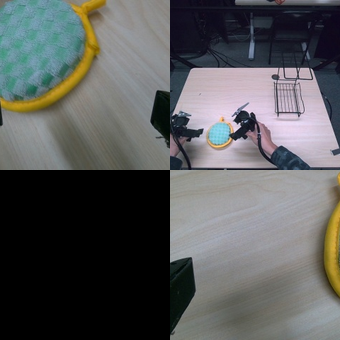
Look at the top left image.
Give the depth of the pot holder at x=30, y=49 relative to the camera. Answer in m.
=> About 0.136 meters.
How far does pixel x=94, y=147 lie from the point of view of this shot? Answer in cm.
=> 13.6 centimeters from the camera.
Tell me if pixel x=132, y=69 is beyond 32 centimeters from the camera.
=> No.
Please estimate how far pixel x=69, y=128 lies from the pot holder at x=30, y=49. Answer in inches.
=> Looks like 3.2 inches.
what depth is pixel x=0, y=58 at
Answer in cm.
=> Approximately 13.4 centimeters.
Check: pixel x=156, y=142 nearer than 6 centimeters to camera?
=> No.
